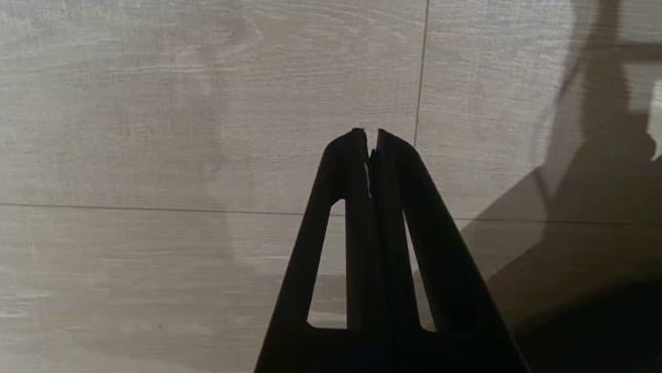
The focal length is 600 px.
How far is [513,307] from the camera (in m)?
0.509

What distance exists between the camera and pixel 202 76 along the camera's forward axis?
1.401 ft

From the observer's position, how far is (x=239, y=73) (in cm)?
42.6

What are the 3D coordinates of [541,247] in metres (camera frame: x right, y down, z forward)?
(0.169, 0.049, 0.486)

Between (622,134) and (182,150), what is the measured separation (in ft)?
1.079

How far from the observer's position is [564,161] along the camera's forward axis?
1.493 ft

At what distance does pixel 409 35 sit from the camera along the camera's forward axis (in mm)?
415

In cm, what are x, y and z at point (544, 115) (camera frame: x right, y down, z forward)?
(15.7, -5.3, 44.0)

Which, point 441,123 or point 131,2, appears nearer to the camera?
point 131,2

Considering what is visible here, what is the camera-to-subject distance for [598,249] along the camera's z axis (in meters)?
0.486

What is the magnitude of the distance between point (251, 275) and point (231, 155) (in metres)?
0.106

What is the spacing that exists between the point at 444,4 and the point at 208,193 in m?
0.224

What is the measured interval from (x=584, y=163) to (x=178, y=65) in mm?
311

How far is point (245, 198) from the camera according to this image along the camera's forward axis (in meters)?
0.466

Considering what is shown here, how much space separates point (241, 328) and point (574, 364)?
269 millimetres

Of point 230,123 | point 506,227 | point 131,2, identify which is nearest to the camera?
point 131,2

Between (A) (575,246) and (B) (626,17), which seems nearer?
(B) (626,17)

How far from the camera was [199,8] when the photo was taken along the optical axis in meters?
0.407

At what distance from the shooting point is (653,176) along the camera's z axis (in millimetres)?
460

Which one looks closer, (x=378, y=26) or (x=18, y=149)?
(x=378, y=26)

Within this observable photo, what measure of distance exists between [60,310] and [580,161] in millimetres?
446

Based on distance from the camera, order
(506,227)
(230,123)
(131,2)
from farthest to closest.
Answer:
(506,227)
(230,123)
(131,2)

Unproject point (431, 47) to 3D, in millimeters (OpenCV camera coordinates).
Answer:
(70, -98, 419)
